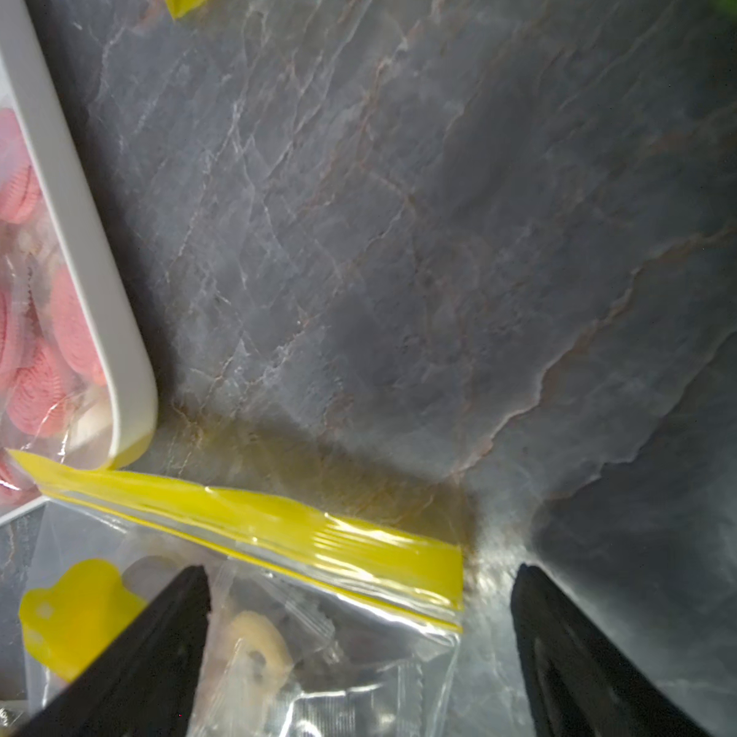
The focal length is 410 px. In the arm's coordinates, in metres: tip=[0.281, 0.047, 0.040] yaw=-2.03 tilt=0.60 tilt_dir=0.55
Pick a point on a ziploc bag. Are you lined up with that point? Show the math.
Ziploc bag: at (335, 594)
Spot straight below the gripper: (397, 544)
Offset right in the picture ≈ -0.019 m
Offset up in the picture ≈ -0.020 m
Picture right, in the arm's axes = (cos(yaw), sin(yaw)) = (cos(-2.03), sin(-2.03)) = (-0.443, -0.896)
Picture up, in the arm's axes = (-sin(yaw), cos(yaw)) = (0.896, -0.443)
Move = offset right × picture right + offset up × picture up = -0.019 × (-0.443, -0.896) + (-0.020) × (0.896, -0.443) = (-0.010, 0.026) m
Goal = tip + move = (0.281, 0.047) + (-0.010, 0.026) = (0.271, 0.073) m
Length of the move = √((-0.010)² + 0.026²) = 0.028 m
Lined up (within 0.02 m)? 0.028 ≥ 0.02, so no
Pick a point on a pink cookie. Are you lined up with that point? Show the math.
Pink cookie: at (73, 336)
Spot straight below the gripper: (397, 544)
Offset right in the picture ≈ -0.142 m
Offset up in the picture ≈ 0.047 m
Picture right, in the arm's axes = (cos(yaw), sin(yaw)) = (cos(-2.03), sin(-2.03)) = (-0.443, -0.896)
Picture up, in the arm's axes = (-sin(yaw), cos(yaw)) = (0.896, -0.443)
Move = offset right × picture right + offset up × picture up = -0.142 × (-0.443, -0.896) + 0.047 × (0.896, -0.443) = (0.105, 0.106) m
Goal = tip + move = (0.281, 0.047) + (0.105, 0.106) = (0.386, 0.153) m
Length of the move = √(0.105² + 0.106²) = 0.149 m
Lined up (within 0.02 m)? 0.149 ≥ 0.02, so no
